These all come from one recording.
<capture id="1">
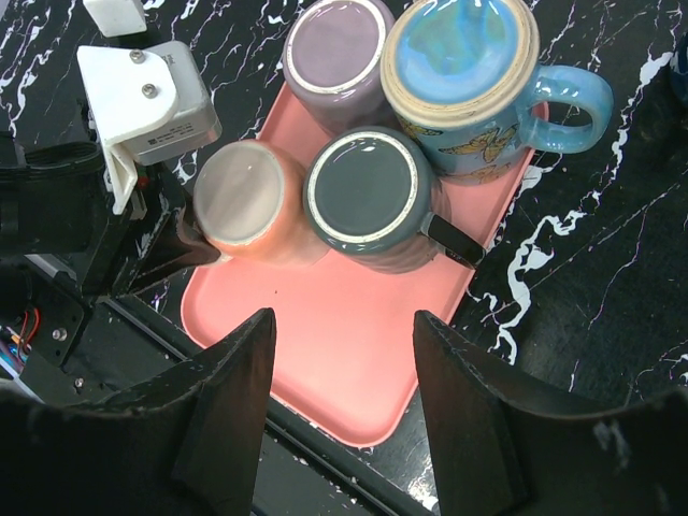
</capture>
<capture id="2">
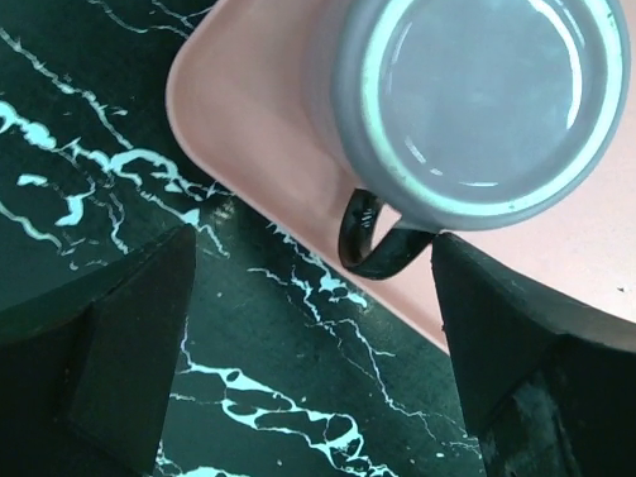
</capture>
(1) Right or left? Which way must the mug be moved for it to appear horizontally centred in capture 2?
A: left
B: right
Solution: A
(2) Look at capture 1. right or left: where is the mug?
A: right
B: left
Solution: A
